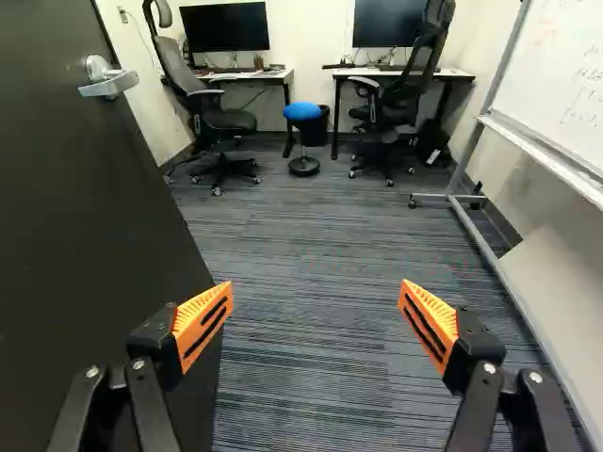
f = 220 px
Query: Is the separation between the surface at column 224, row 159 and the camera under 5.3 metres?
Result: Yes.
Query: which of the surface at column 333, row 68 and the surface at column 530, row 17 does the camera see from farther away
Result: The surface at column 333, row 68 is the farther one.
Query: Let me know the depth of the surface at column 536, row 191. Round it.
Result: Maybe 1.25 metres.
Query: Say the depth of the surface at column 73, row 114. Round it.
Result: Looks like 0.39 metres.
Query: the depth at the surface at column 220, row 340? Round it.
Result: It's roughly 1.03 metres from the lens.
